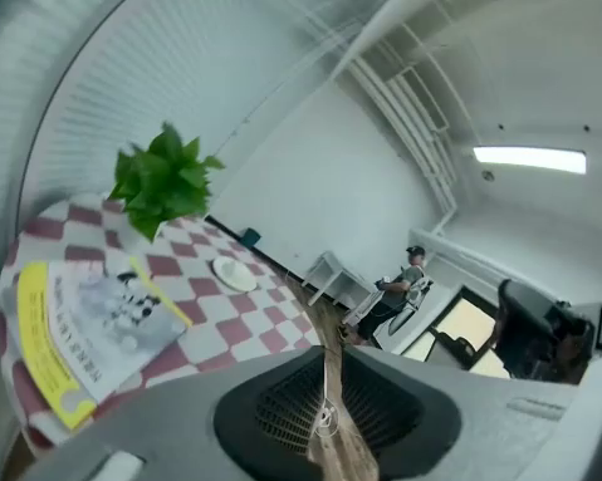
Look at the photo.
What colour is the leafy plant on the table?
green
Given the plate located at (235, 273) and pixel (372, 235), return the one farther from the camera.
Pixel (372, 235) is farther.
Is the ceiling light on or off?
The ceiling light is on.
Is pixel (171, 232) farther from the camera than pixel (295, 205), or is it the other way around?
I think pixel (295, 205).
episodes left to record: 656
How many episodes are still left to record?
656 episodes
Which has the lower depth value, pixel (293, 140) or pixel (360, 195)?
The closer one is pixel (293, 140).
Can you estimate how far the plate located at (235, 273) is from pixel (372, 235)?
289 centimetres or so.
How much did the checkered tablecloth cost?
can't tell from the photo
